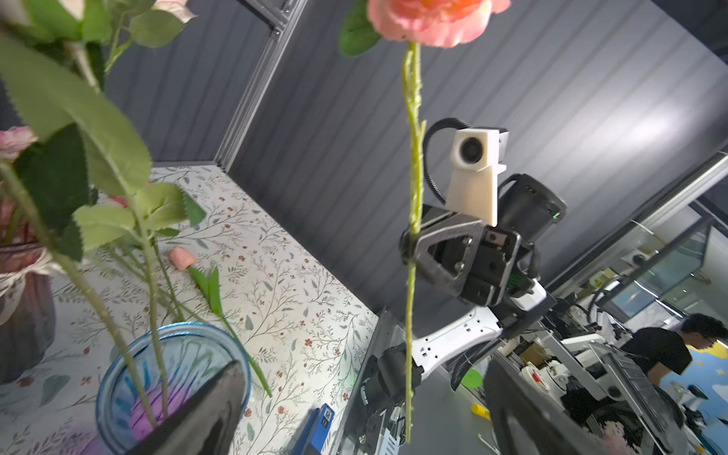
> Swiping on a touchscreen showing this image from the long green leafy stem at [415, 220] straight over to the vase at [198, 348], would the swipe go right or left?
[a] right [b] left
[b]
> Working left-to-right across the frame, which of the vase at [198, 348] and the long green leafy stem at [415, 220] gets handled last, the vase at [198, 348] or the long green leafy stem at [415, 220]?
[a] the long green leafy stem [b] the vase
[a]
